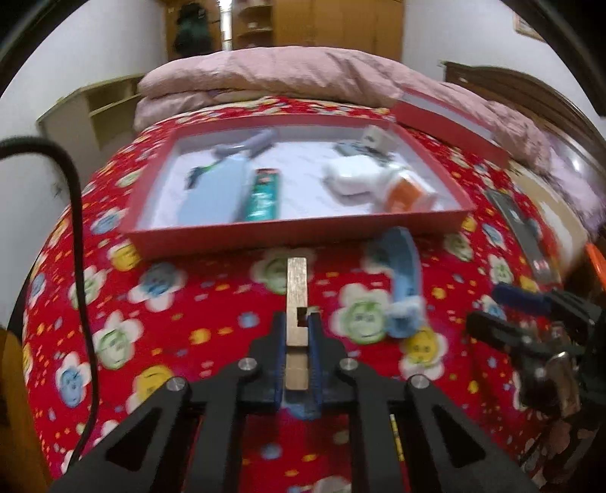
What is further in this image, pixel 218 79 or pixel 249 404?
pixel 218 79

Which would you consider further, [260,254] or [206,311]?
[260,254]

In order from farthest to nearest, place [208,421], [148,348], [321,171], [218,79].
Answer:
[218,79], [321,171], [148,348], [208,421]

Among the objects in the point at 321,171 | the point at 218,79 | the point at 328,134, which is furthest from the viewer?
the point at 218,79

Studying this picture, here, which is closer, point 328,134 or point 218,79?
point 328,134

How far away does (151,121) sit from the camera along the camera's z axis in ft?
1.862

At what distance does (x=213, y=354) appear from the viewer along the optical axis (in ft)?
0.379

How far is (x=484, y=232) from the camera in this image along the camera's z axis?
18.6cm

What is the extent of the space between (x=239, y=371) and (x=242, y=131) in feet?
0.834

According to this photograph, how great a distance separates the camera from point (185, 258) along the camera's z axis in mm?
150

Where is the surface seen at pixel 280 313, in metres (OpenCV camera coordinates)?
(-0.007, 0.027, 0.115)

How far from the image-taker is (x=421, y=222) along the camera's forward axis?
156mm

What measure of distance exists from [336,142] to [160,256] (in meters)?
0.233

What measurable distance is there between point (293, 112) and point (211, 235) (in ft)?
1.286

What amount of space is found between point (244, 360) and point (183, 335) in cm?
6.0

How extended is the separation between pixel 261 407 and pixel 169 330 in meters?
0.084

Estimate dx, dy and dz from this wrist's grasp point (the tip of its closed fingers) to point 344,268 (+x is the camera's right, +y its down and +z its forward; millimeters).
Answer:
(34, -29, 21)

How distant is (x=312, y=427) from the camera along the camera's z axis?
0.095 meters

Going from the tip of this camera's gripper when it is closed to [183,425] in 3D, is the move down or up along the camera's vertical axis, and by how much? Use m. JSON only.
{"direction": "down", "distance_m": 0.019}

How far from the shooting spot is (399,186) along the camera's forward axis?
15.5 cm

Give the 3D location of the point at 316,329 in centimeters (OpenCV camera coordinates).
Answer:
(1.1, 3.2, 10.2)

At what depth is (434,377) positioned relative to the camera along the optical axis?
108 mm

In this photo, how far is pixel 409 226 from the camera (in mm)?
158

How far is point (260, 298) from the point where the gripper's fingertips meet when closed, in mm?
23

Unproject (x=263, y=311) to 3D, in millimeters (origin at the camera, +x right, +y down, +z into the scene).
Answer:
(-17, 30, 132)

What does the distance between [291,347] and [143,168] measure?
25.9 centimetres

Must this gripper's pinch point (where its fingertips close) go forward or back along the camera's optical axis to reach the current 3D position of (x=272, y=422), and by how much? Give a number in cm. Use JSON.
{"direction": "back", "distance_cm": 3.4}
